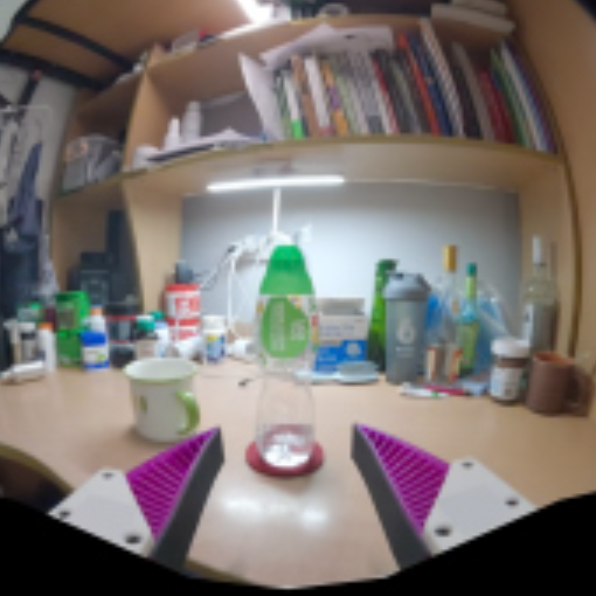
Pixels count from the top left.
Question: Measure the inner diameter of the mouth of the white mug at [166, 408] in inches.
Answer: 3.5

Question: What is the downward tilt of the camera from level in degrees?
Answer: 4

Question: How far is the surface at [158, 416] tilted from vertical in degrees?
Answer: 5

